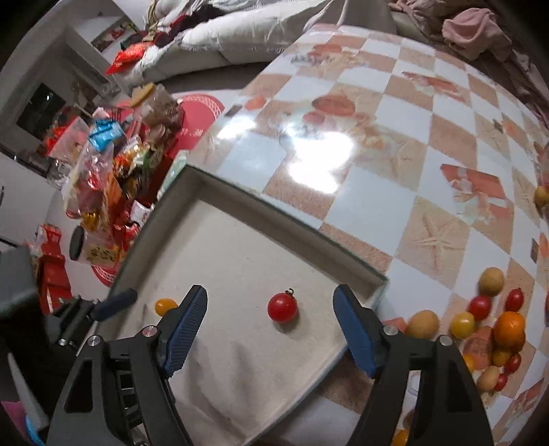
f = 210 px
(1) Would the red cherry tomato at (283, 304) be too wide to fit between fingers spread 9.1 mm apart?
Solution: Yes.
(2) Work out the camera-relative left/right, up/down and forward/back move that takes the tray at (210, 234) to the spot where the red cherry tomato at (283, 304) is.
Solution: Right: 67 mm; down: 49 mm; back: 58 mm.
